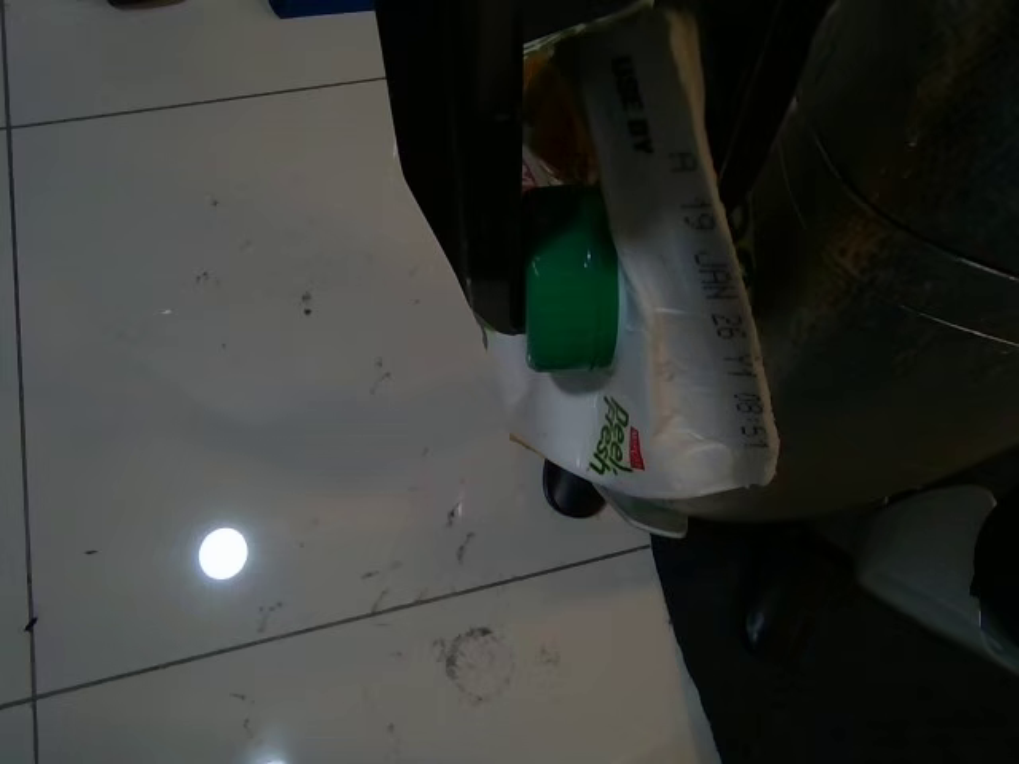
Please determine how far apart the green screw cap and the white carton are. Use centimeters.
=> The segment joining the green screw cap and the white carton has a length of 1.6cm.
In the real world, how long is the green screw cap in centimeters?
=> In real life, the green screw cap is about 2.5cm long.
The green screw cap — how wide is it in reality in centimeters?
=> To grasp the green screw cap, the gripper must open about 1.2cm.
